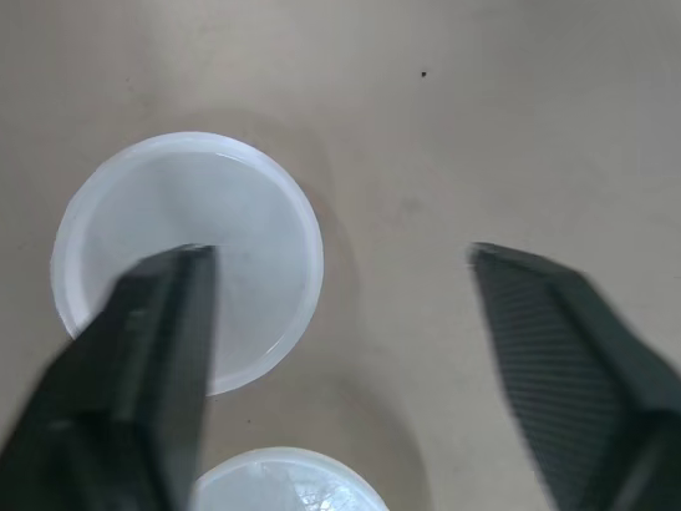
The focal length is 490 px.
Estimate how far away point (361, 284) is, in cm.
12.3
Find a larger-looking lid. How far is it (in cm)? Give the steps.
Position in the image: (247, 213)
Edge pixels: (70, 202), (315, 306)
Apparent span = √((315 − 70)² + (306 − 202)²) = 266 px
True span ≈ 6.6 cm
Depth = focal length × true span / apparent span = 490 × 6.6 / 266 = 12.2 cm
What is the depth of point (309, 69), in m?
0.133
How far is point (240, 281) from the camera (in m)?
0.119
